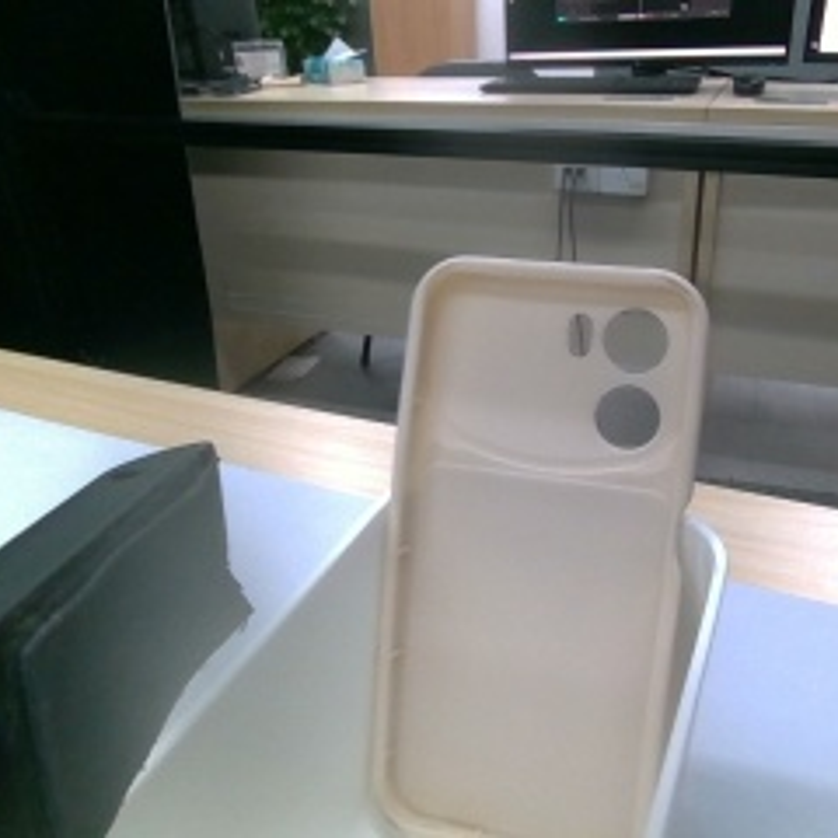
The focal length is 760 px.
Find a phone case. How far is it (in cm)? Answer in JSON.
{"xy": [553, 392], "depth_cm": 21.4}
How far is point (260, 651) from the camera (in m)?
0.167
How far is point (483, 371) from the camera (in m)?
0.218
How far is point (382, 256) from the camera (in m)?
1.598
